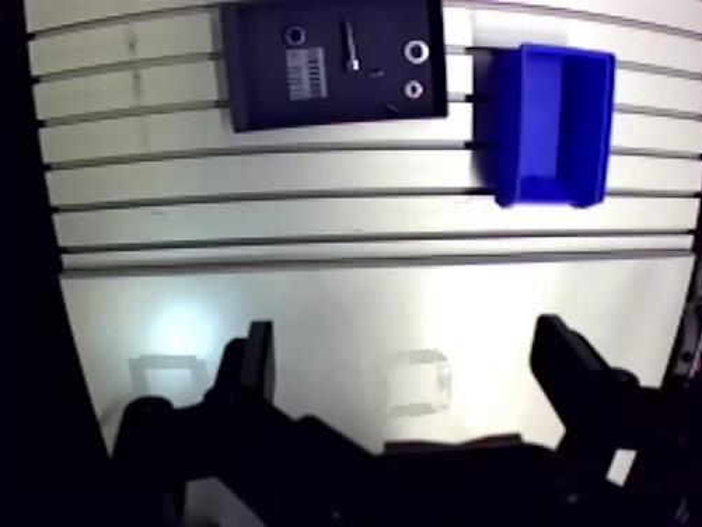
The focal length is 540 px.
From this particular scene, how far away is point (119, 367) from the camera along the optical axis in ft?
2.000

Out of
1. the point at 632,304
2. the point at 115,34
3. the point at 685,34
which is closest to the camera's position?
the point at 115,34

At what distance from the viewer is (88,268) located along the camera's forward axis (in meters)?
0.570

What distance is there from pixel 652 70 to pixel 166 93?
545 millimetres

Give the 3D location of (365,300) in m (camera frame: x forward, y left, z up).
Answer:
(0.599, -0.016, -0.041)

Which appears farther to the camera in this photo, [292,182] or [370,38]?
[292,182]

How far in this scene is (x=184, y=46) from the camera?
0.488 metres

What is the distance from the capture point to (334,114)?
1.708 feet

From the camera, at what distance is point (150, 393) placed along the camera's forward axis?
626 millimetres

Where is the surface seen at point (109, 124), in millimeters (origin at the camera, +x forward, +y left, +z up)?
(510, 250, 148)

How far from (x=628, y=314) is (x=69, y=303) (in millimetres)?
695

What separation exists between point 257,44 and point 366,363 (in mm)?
377

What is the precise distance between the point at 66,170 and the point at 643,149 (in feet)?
2.178

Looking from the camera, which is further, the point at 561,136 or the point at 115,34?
the point at 561,136

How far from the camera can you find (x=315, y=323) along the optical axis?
60.5 centimetres

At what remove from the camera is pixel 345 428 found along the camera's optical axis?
0.666m

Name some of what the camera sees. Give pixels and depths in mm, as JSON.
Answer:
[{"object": "smaller nut", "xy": [292, 31], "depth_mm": 480}, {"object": "blue bin", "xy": [499, 125], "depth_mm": 527}, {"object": "white label", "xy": [306, 66], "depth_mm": 500}, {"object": "dark flat tray", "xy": [258, 103], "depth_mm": 510}]

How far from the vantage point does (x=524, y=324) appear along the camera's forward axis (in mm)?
636
